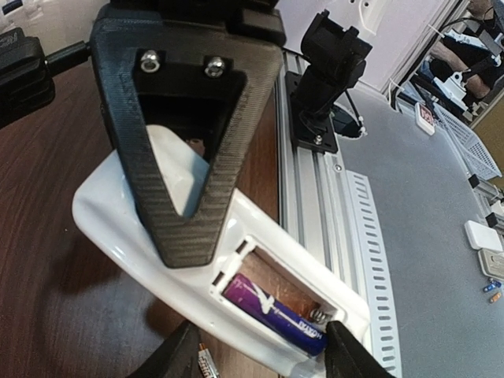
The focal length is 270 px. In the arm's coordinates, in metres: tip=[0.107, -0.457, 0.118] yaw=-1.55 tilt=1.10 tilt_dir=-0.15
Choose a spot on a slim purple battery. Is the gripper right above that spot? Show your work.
Slim purple battery: at (242, 291)
Going straight down, the gripper lands at: (261, 334)
Offset right in the picture ≈ -0.012 m
Offset up in the picture ≈ 0.012 m
Picture right, in the arm's axes = (cos(yaw), sin(yaw)) = (cos(-1.55), sin(-1.55)) = (0.021, -1.000)
Picture up, in the arm's axes = (-sin(yaw), cos(yaw)) = (1.000, 0.021)
Move = offset right × picture right + offset up × picture up = -0.012 × (0.021, -1.000) + 0.012 × (1.000, 0.021) = (0.012, 0.012) m
Goal = tip + move = (0.107, -0.457) + (0.012, 0.012) = (0.119, -0.445) m
Length of the move = √(0.012² + 0.012²) = 0.017 m
Lined up (within 0.02 m)? 0.017 < 0.02, so yes
